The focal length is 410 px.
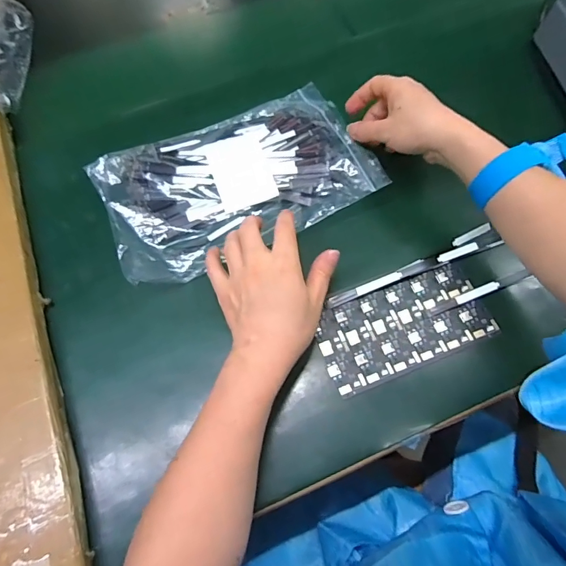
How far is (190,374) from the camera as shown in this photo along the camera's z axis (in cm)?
30.3

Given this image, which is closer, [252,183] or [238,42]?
[252,183]

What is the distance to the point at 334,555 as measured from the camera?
0.381 m

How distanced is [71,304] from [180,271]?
0.300 feet

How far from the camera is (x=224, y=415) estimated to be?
0.811 feet

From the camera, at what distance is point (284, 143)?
36.9 cm

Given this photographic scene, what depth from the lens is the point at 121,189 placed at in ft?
1.157

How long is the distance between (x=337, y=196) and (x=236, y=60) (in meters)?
1.459

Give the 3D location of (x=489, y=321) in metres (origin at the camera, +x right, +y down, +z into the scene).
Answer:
(0.158, 0.030, 0.311)

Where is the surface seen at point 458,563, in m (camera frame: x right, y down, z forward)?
(0.114, 0.182, 0.264)

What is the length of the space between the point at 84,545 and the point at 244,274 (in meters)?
0.197

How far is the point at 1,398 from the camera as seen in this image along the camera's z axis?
280 mm

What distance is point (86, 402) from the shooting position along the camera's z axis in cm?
29.9

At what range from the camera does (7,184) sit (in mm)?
360

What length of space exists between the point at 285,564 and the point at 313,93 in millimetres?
476

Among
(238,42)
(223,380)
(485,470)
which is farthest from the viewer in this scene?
(238,42)

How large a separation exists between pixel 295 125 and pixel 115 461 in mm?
312

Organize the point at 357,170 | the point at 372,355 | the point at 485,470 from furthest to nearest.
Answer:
the point at 485,470 → the point at 357,170 → the point at 372,355

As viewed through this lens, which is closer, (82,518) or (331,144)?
(82,518)

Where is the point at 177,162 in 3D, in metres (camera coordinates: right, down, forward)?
(-0.096, -0.109, 0.368)

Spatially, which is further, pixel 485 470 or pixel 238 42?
pixel 238 42

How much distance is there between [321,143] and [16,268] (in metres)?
0.274

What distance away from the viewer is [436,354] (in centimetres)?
30.3
